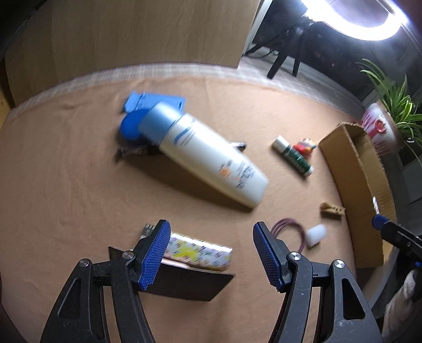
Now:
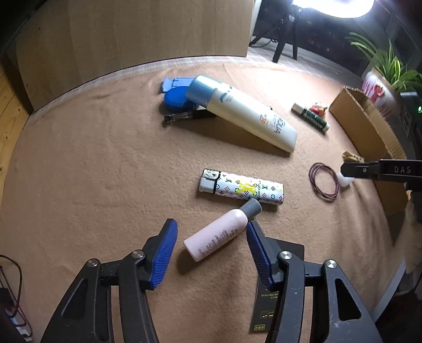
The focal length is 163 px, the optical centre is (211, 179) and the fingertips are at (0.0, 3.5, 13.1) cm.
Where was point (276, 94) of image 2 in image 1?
[259, 122]
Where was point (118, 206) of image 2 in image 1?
[70, 244]
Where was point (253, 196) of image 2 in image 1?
[193, 262]
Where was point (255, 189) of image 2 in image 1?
[196, 254]
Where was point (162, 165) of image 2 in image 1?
[108, 210]
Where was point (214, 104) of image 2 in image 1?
[167, 146]
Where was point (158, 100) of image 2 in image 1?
[118, 123]
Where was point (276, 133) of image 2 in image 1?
[238, 188]
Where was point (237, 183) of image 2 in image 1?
[177, 246]
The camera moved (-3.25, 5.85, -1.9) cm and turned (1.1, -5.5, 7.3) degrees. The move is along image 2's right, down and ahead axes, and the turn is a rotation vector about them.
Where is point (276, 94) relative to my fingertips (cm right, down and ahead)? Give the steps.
Match in image 1: (259, 122)
Lens distortion: too large to triangulate
Depth by eye ≈ 23.6 cm
Right of the camera ≈ 11.2 cm
Down from the camera ≈ -14.7 cm
From the fingertips = (right, down, depth) - fingertips = (11.2, -14.7, 23.6) - (0.0, 3.5, 13.1) = (11.2, -18.2, 10.5) cm
Would closing now pinch that exact spot? no
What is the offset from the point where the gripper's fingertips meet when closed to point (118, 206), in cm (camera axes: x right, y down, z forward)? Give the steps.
Match in image 1: (70, 244)
Lens distortion: too large to triangulate
Depth by eye ≈ 13.7 cm
Right of the camera ≈ -9.0 cm
Down from the camera ≈ 2.6 cm
From the fingertips = (right, down, depth) - fingertips = (-9.0, 2.6, 13.7) - (0.0, 3.5, 13.1) = (-9.0, -0.9, 0.6) cm
Would closing now pinch that exact spot? no
